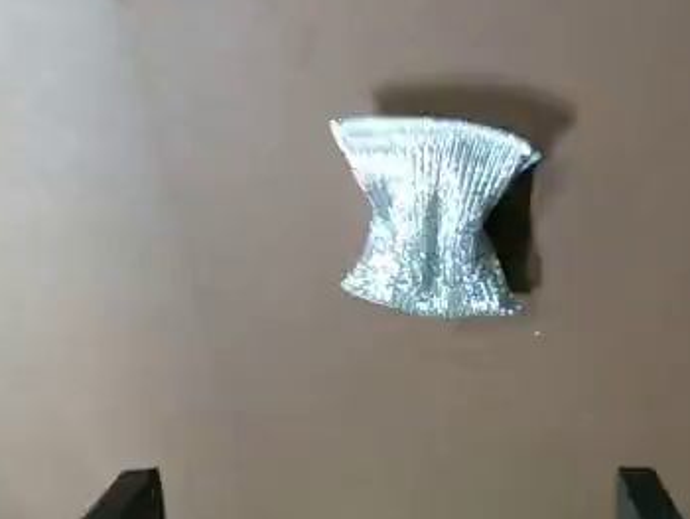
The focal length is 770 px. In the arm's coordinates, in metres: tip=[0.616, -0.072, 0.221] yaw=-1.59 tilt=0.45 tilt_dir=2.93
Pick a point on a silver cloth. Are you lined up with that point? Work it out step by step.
Silver cloth: at (432, 176)
Going straight down, the gripper lands at: (463, 74)
Offset right in the image ≈ -0.012 m
Offset up in the image ≈ -0.038 m
Image right, in the arm's axes = (cos(yaw), sin(yaw)) = (cos(-1.59), sin(-1.59)) = (-0.019, -1.000)
Image up, in the arm's axes = (-sin(yaw), cos(yaw)) = (1.000, -0.019)
Move = offset right × image right + offset up × image up = -0.012 × (-0.019, -1.000) + (-0.038) × (1.000, -0.019) = (-0.038, 0.013) m
Target = tip + move = (0.616, -0.072) + (-0.038, 0.013) = (0.578, -0.059) m
Distance to move = √((-0.038)² + 0.013²) = 0.040 m
Lined up (within 0.02 m)? 0.040 ≥ 0.02, so no
